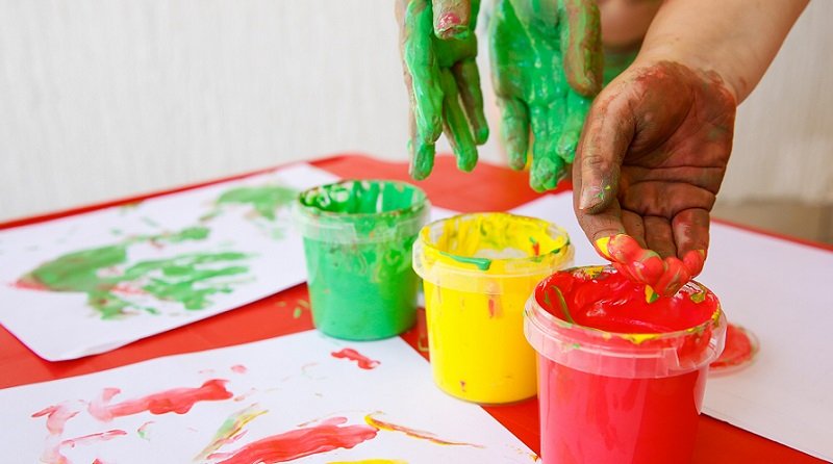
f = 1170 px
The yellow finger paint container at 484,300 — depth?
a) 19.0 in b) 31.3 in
a
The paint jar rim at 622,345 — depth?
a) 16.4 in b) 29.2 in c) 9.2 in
a
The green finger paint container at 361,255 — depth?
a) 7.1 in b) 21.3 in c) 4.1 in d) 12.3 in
b
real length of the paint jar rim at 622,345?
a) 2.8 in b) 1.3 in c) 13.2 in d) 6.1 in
a
